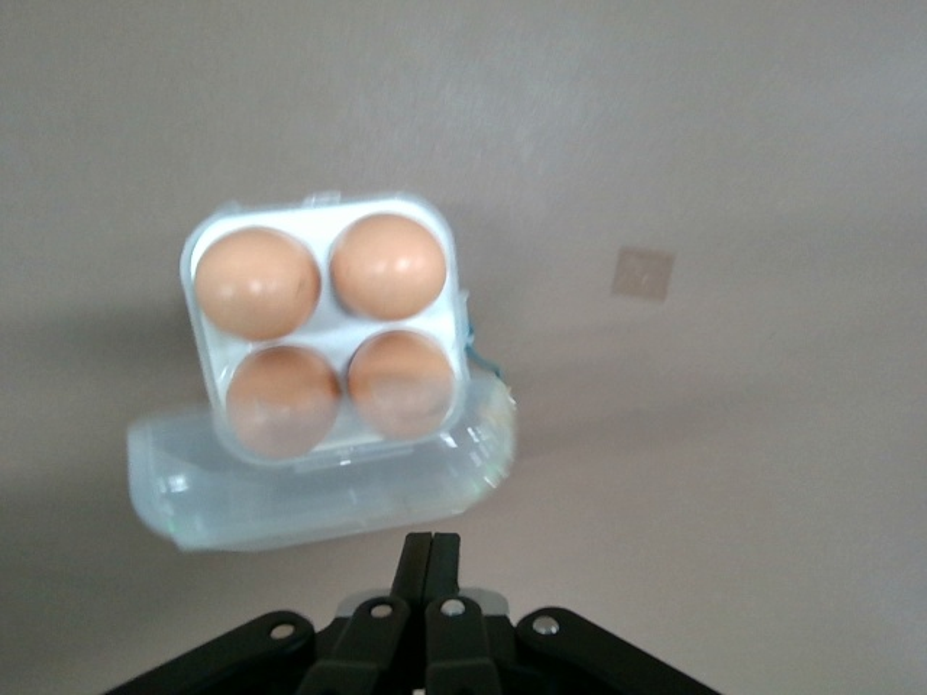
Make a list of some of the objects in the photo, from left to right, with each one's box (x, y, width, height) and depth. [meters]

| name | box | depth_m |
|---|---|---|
| clear plastic egg container | [181, 194, 288, 272] | 0.202 |
| brown egg | [194, 227, 126, 113] | 0.189 |
| brown egg | [226, 346, 114, 113] | 0.203 |
| brown egg | [330, 214, 116, 106] | 0.196 |
| brown egg | [348, 332, 105, 107] | 0.209 |

